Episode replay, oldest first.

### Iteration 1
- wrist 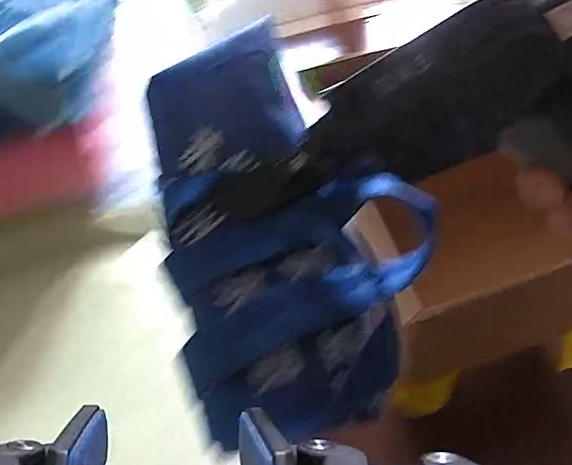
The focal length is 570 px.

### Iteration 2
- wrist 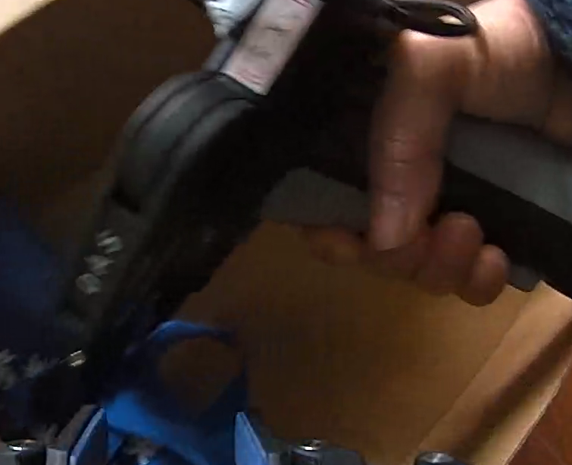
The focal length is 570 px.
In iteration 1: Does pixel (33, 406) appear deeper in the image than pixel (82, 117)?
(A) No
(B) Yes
A
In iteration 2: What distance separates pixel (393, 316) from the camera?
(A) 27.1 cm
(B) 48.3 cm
A
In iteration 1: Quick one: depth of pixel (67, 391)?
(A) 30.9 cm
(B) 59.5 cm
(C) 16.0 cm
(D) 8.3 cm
A
